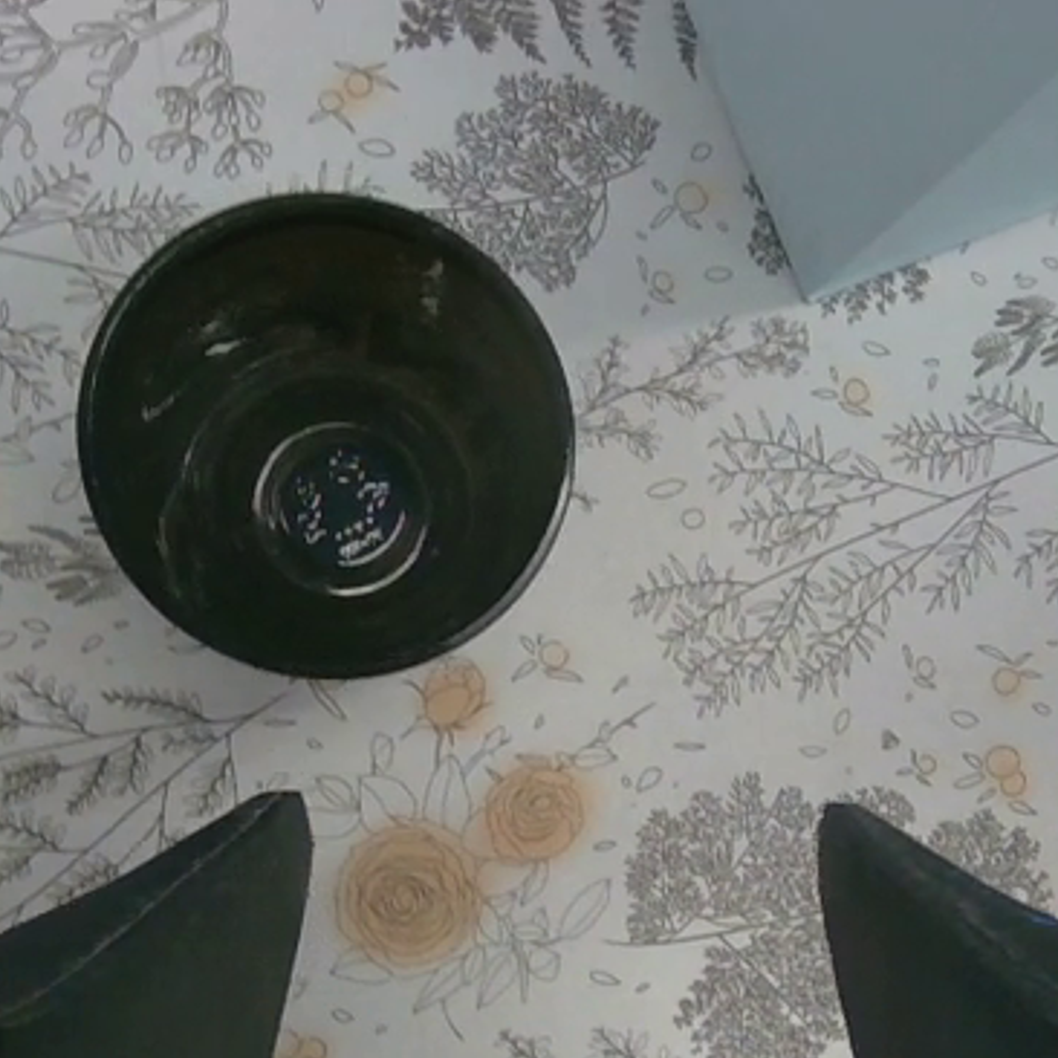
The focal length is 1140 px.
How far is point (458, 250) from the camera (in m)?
0.202
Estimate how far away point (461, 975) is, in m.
0.311
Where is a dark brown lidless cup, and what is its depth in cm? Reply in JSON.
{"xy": [241, 440], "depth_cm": 23.2}
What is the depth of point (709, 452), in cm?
32.2
